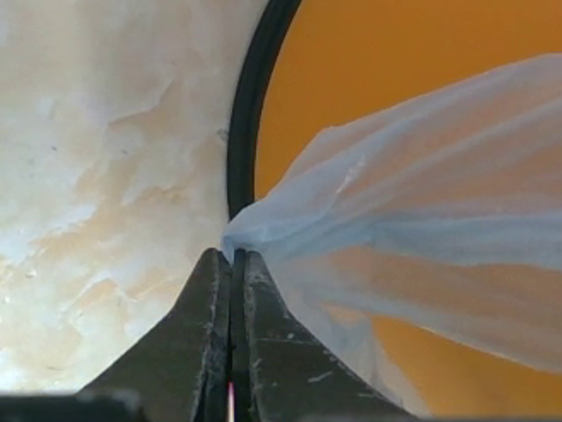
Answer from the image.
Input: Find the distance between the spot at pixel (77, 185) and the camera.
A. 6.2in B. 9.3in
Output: B
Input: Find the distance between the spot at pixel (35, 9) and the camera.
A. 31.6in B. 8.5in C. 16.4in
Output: B
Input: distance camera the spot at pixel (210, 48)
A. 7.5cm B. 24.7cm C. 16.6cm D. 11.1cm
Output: B
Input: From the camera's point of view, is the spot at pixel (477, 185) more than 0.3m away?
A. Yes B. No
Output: B
